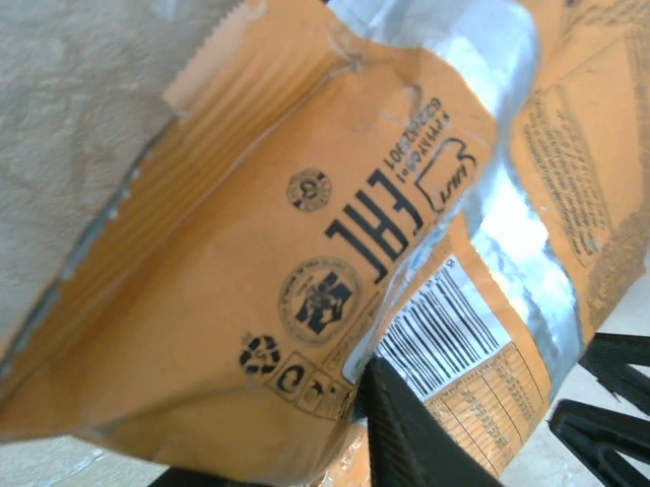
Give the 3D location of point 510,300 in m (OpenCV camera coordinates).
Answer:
(0.047, 0.015, 0.097)

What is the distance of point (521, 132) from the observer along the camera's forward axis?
91 mm

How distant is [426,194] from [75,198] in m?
0.068

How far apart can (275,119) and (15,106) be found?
0.149 ft

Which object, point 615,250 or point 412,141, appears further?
point 615,250

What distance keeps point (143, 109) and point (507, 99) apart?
7.7 cm

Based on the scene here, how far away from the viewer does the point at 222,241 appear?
6.5 centimetres

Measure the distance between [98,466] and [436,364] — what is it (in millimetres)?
87

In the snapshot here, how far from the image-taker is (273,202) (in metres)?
0.068

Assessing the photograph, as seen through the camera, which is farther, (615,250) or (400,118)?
(615,250)

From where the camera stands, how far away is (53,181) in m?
0.075

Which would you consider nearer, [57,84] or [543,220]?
[57,84]

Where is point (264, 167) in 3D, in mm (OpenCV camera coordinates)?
(-10, -13, 71)

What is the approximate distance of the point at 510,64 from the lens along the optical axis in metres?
0.086

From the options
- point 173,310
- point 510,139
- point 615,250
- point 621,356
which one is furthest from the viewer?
point 621,356

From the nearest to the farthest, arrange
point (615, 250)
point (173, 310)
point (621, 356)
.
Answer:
point (173, 310) < point (615, 250) < point (621, 356)

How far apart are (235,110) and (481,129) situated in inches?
1.99

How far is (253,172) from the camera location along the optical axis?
7.1 centimetres

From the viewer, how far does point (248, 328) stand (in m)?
0.063

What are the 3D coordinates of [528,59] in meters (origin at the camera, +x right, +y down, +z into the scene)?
(0.047, -0.041, 0.089)

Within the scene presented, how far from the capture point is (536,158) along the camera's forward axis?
3.67 inches

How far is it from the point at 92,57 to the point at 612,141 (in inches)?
4.84

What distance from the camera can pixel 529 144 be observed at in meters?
0.092
